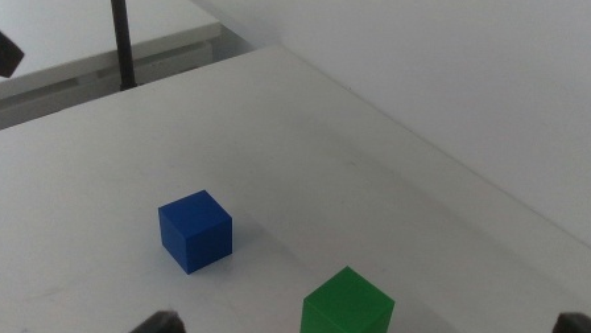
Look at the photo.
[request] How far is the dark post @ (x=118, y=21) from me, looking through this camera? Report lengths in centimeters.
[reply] I'd say 81.7 cm.
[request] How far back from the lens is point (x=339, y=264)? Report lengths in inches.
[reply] Maybe 24.1 in.
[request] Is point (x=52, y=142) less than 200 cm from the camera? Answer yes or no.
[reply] Yes.
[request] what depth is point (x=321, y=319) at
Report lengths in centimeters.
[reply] It's roughly 44.0 cm from the lens.
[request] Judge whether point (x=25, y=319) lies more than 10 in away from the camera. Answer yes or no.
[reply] Yes.
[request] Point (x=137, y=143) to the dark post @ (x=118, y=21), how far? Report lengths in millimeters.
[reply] Close to 186 mm.
